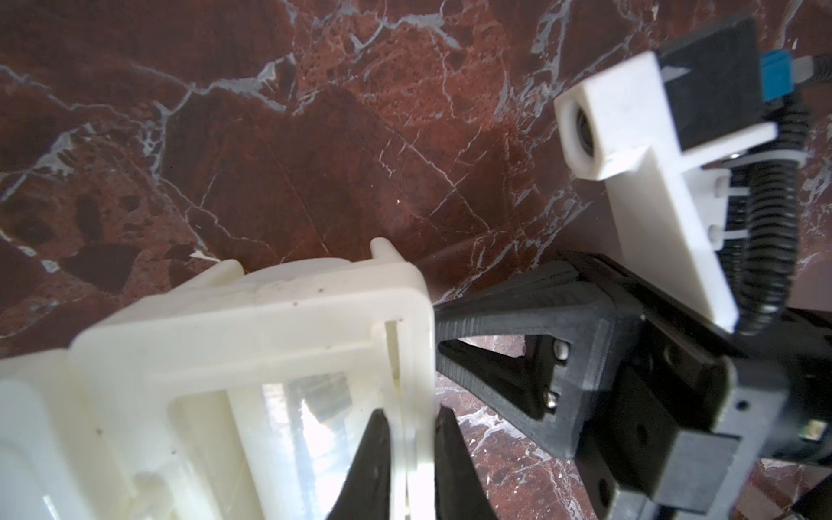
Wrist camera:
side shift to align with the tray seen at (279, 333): 4 cm to the left.
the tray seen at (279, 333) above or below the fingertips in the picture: Above.
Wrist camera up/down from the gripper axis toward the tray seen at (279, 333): Up.
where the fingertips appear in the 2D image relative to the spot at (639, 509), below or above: Above.
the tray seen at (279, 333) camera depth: 8 cm.
